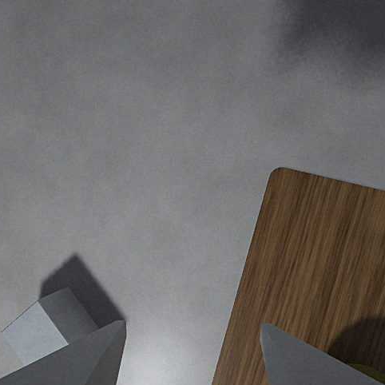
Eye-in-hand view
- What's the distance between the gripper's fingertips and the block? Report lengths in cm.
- 19.3 centimeters
